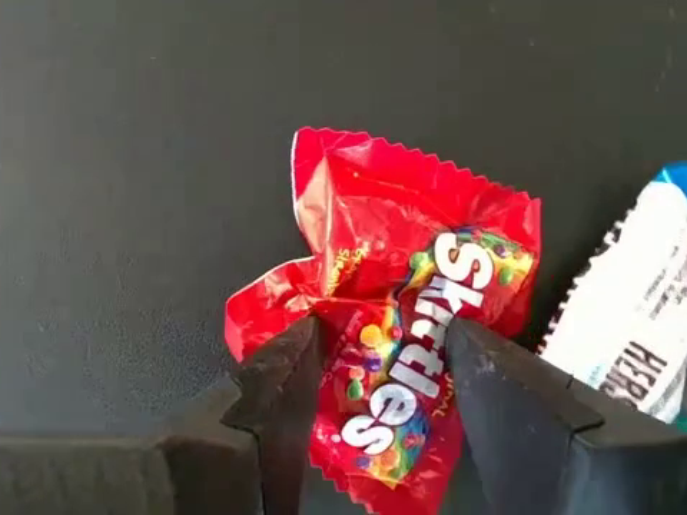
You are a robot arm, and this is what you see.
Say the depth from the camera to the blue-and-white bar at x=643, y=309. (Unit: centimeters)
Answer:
Depth: 9.7 cm.
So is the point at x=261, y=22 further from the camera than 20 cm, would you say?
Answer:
no
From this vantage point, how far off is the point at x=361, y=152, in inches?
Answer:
That's 3.8 in.
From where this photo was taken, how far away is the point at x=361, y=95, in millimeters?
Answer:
The depth is 113 mm.
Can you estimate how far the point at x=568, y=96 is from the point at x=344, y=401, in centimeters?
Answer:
They're about 9.2 cm apart.
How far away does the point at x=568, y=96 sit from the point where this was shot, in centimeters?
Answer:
Approximately 11.4 cm.
